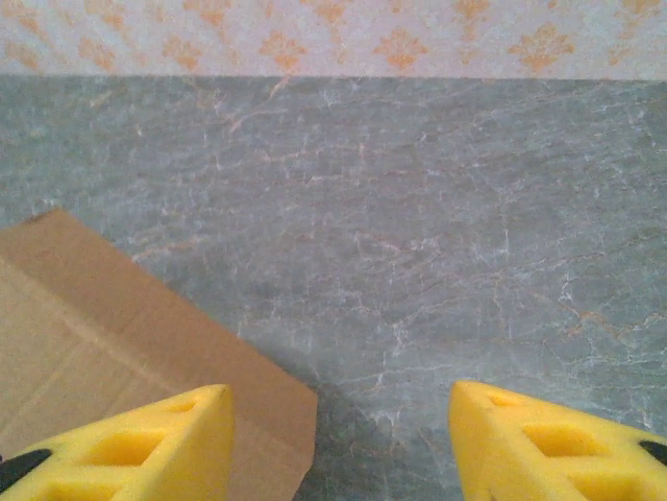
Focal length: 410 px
Comparing the point at (x=505, y=217) with the point at (x=449, y=114), the nearer to the camera is the point at (x=505, y=217).
Measured point to point, the point at (x=329, y=78) and the point at (x=627, y=112) are 32.3 centimeters apart.
The distance between the lens and the point at (x=329, y=78) is 50.3 centimeters.
Seen from the camera, the point at (x=627, y=112) lies at a depth of 40.0 centimeters.
The camera sees the point at (x=557, y=313) at a depth of 33.3 centimeters.
The distance from the point at (x=620, y=128) to the point at (x=557, y=313) is 20.4 centimeters.
The range from the camera to the point at (x=347, y=276) is 38.5 centimeters.
The Euclidean distance from the point at (x=449, y=114) to the point at (x=347, y=276) measures 21.3 centimeters.
